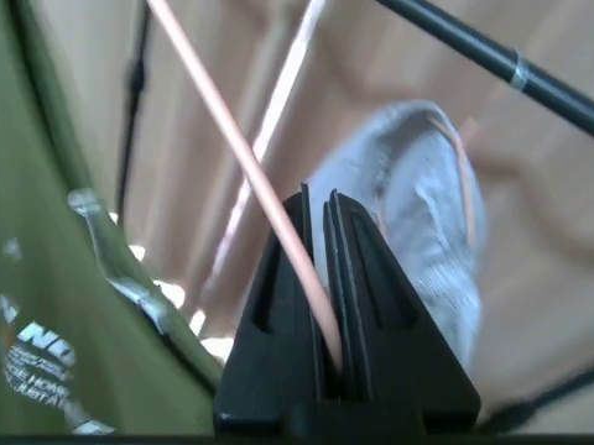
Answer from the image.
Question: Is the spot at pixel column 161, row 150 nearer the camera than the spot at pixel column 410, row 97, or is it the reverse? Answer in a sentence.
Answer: Of the spot at pixel column 410, row 97 and the spot at pixel column 161, row 150, the one nearer the lens is the spot at pixel column 410, row 97.

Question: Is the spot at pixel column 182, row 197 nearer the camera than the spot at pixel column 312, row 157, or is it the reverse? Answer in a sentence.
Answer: Of the spot at pixel column 312, row 157 and the spot at pixel column 182, row 197, the one nearer the lens is the spot at pixel column 312, row 157.

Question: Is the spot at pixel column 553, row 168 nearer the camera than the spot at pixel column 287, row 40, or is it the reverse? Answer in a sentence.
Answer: Of the spot at pixel column 287, row 40 and the spot at pixel column 553, row 168, the one nearer the lens is the spot at pixel column 553, row 168.

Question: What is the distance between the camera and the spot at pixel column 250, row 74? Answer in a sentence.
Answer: In this image, the depth of the spot at pixel column 250, row 74 is roughly 67.4 centimeters.

